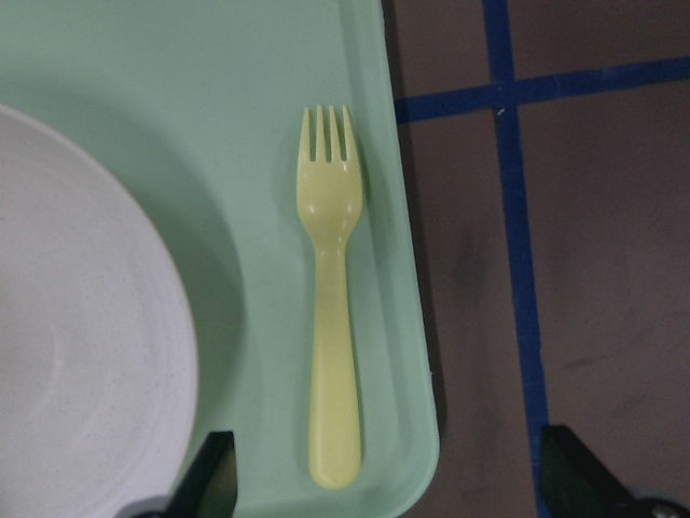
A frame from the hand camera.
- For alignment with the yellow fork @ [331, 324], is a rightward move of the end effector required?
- No.
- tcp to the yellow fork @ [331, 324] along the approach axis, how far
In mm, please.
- 52 mm.
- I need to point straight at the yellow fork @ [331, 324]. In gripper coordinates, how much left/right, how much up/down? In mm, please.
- 19 mm to the left, 26 mm up.
